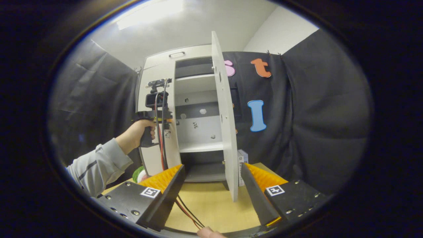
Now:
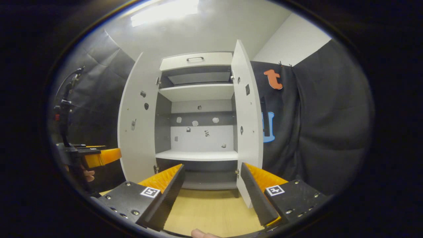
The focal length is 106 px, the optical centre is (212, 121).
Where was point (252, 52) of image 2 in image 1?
[242, 43]
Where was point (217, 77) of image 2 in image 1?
[200, 69]
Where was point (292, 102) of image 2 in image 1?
[283, 90]
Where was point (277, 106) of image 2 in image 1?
[266, 94]
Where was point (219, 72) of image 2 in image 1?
[201, 64]
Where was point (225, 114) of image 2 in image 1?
[212, 105]
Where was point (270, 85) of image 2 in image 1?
[258, 74]
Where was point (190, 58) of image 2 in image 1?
[172, 54]
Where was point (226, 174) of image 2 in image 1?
[217, 166]
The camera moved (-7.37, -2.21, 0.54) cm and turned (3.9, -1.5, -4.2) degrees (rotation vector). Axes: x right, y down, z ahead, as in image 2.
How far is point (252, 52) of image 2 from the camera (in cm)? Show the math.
Same point in image 1: (242, 43)
Lens distortion: too large to triangulate
Depth ≈ 188.9 cm
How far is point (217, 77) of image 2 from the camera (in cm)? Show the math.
Same point in image 1: (200, 69)
Lens distortion: too large to triangulate
Depth ≈ 74.1 cm
